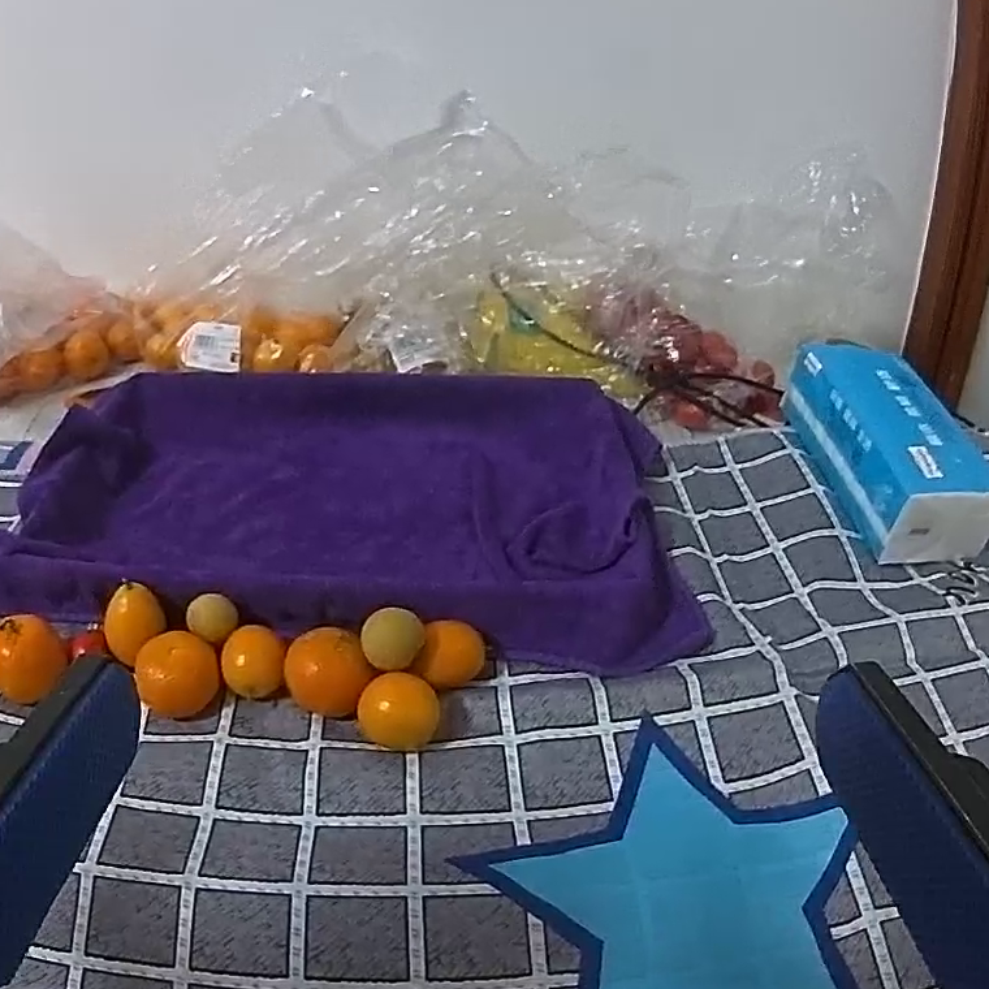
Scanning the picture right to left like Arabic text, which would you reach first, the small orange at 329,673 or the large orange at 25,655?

the small orange

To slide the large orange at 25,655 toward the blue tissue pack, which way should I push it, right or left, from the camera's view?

right

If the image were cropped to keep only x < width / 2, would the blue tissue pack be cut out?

yes

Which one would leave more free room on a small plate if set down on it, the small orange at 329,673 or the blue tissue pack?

the small orange

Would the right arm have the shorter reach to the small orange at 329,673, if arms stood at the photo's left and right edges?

no

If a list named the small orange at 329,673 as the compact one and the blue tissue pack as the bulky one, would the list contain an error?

no

